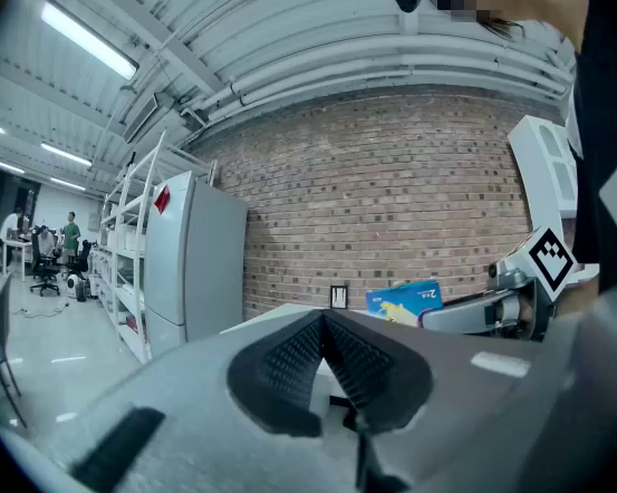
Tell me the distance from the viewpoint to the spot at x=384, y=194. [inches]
39.2 in

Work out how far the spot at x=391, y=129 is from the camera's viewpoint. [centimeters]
98.4 cm

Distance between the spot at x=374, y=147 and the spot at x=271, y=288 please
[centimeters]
129.1 cm

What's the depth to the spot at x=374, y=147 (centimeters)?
102.8 cm

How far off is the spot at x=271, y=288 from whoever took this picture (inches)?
49.2 in

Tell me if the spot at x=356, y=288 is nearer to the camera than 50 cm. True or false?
False

